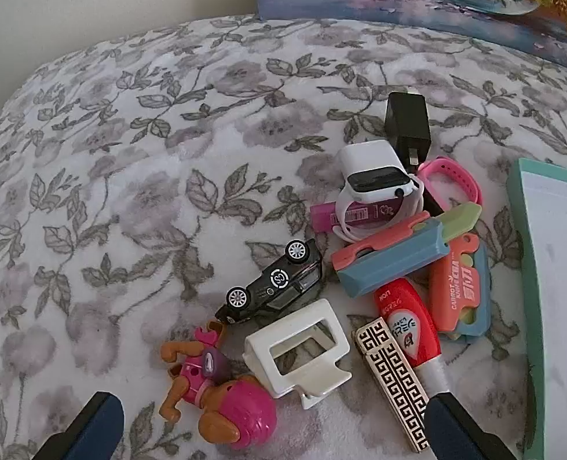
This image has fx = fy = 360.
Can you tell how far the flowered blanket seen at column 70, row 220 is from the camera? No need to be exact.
12 inches.
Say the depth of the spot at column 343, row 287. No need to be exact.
8 inches.
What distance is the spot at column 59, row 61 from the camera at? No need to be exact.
22 inches.
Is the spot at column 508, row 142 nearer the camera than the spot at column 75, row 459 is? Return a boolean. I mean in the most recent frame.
False
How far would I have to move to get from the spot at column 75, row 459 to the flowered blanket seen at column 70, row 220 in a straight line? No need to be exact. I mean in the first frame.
11 inches.
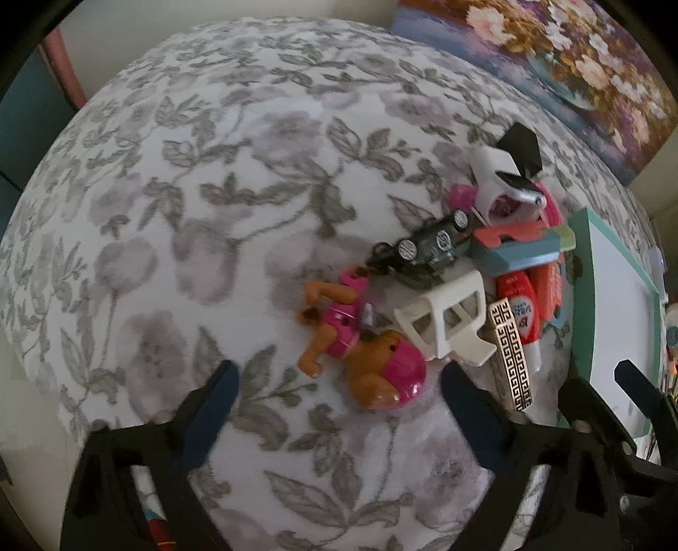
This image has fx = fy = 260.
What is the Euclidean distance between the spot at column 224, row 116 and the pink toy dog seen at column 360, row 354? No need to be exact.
9 inches.
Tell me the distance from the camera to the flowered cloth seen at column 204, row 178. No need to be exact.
7 inches.
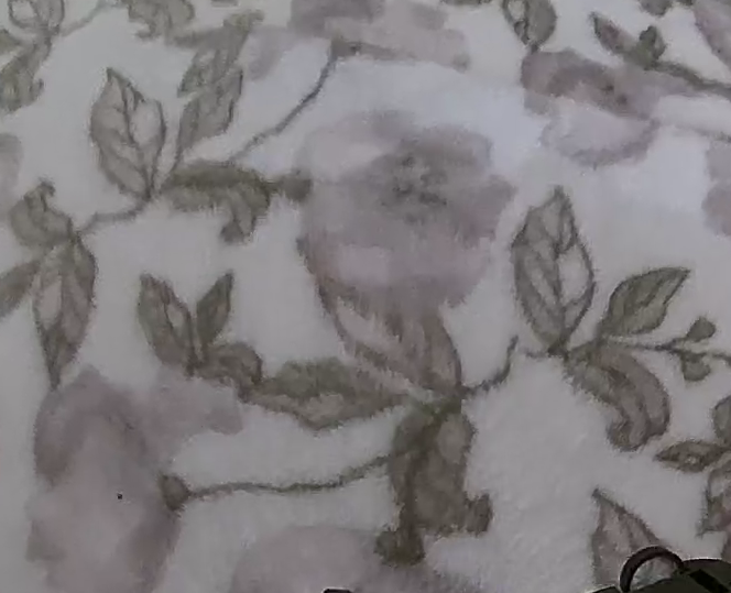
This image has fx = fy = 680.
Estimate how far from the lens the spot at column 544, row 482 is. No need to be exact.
7 inches.
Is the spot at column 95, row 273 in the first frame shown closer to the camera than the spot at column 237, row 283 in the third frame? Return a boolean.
False
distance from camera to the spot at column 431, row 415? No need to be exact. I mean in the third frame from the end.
4 inches.
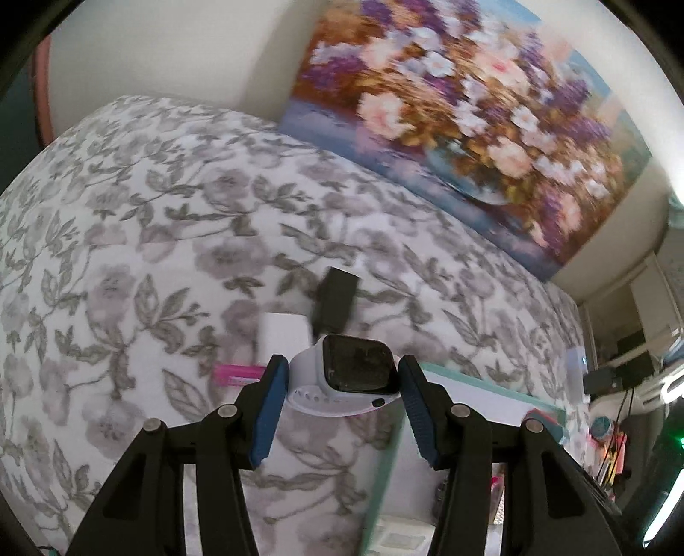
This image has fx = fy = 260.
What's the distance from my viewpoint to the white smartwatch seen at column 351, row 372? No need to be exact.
4 inches.
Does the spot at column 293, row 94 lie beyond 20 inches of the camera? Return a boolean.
False
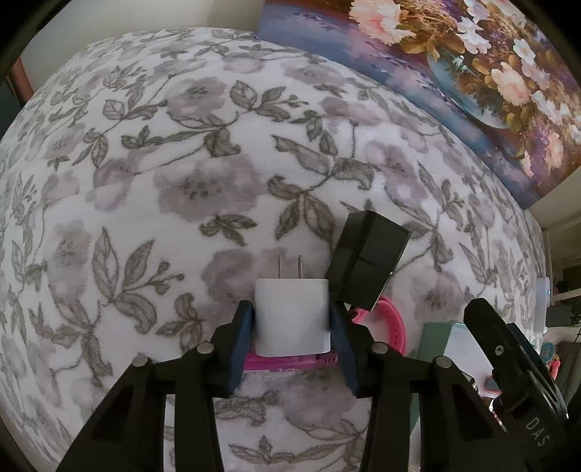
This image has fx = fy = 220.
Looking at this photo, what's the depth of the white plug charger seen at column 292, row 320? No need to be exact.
4 inches.
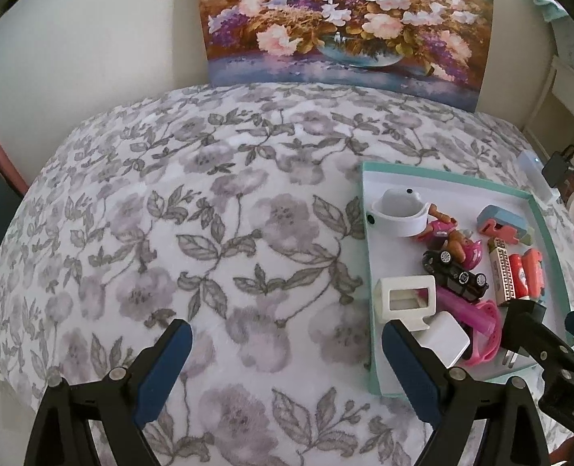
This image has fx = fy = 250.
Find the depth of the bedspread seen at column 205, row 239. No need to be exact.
10 inches.
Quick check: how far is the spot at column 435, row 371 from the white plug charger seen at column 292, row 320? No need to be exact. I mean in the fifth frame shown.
3 inches.
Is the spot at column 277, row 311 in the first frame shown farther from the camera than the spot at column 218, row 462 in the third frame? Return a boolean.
True
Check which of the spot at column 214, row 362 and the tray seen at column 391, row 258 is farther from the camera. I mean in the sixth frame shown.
The tray seen at column 391, row 258.
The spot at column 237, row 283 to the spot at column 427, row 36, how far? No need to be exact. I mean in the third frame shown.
4 inches.
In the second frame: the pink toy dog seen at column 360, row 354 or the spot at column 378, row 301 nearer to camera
The pink toy dog seen at column 360, row 354.
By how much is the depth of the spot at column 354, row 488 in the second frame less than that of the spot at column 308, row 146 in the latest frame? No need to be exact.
8 inches.
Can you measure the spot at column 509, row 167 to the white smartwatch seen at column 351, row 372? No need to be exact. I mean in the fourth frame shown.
16 inches.
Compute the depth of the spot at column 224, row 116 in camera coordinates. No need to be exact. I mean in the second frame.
7 inches.
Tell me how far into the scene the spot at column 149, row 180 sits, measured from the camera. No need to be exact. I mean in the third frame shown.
8 inches.
